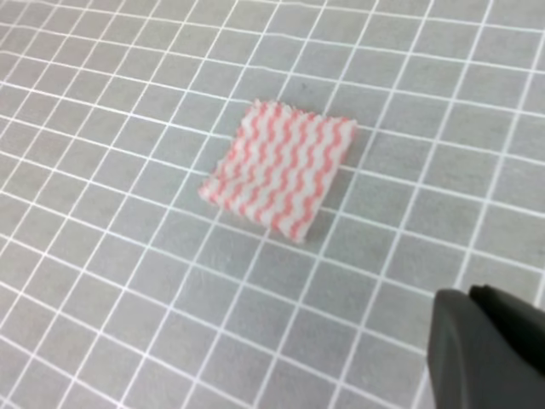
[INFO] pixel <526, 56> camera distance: 40.1 cm
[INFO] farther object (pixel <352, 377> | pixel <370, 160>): pixel <370, 160>
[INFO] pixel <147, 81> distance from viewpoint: 50.3 cm
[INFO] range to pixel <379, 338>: 33.9 cm
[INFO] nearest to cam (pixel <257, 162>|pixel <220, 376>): pixel <220, 376>
